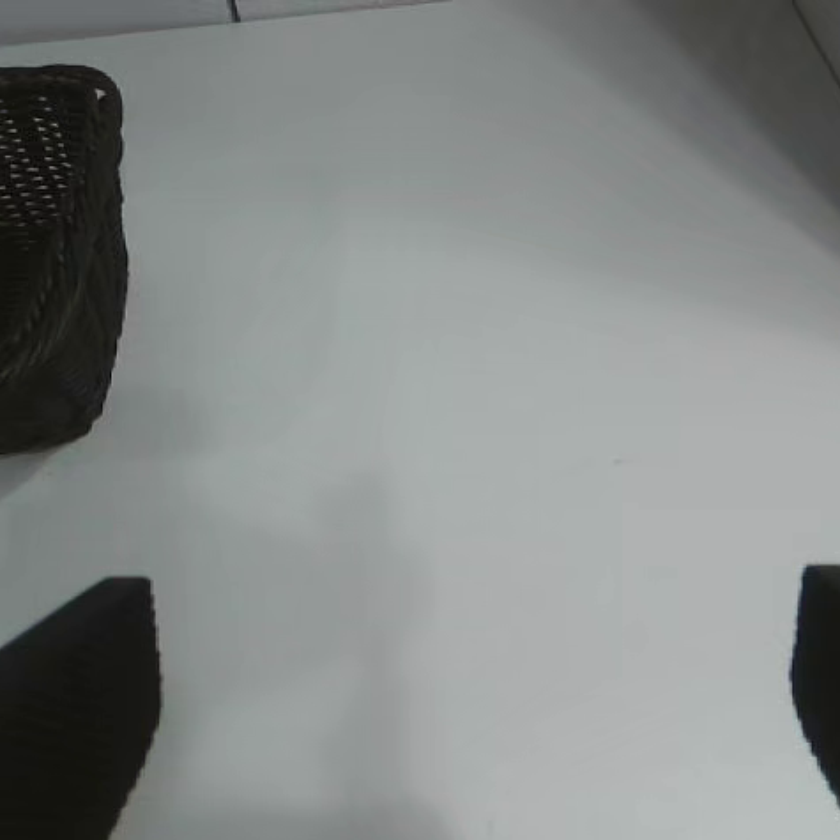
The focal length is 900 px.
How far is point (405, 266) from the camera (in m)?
0.502
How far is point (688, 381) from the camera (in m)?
0.443
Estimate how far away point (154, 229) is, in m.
0.527
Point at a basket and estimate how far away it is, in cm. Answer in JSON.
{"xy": [6, 243], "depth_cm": 50.3}
